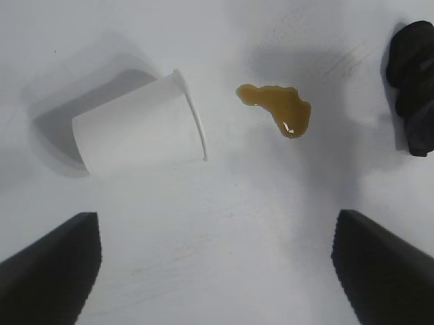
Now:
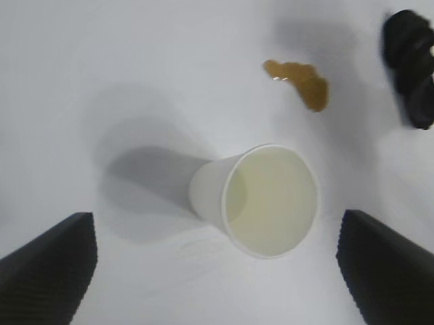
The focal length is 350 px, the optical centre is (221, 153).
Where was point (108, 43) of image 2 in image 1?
[68, 80]
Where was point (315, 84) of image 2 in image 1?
[295, 109]
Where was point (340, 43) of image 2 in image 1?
[332, 62]
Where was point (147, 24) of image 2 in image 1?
[109, 58]
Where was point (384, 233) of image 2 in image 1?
on the gripper
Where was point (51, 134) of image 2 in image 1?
[12, 170]
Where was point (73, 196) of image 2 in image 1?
[33, 226]
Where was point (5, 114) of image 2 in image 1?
out of view
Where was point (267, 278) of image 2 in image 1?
[227, 303]
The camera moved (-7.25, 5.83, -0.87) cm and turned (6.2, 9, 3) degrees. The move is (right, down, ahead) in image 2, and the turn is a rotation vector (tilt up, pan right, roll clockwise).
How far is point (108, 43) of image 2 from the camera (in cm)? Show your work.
In image 1: (68, 80)
Lens distortion: small
Corrected for the turn = (68, 80) rotated by (-6.2, -9, -3) degrees = (-3, 124)
Disparity in x = -3 − 108 = -111 px
Pixels from centre = -3 − 221 = -224 px
Depth = (focal length × move right − pixels from centre × move ahead) / disparity = (350 × (-7.25) − (-224) × (-0.87)) / (-111) = (-2537.5 − 194.88) / (-111) = -2732.38 / (-111) = 24.6 cm
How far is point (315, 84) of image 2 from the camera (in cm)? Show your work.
In image 1: (295, 109)
Lens distortion: small
Corrected for the turn = (295, 109) rotated by (-6.2, -9, -3) degrees = (237, 145)
Disparity in x = 237 − 315 = -78 px
Pixels from centre = 237 − 221 = 16 px
Depth = (focal length × move right − pixels from centre × move ahead) / disparity = (350 × (-7.25) − 16 × (-0.87)) / (-78) = (-2537.5 − (-13.92)) / (-78) = -2523.58 / (-78) = 32.4 cm
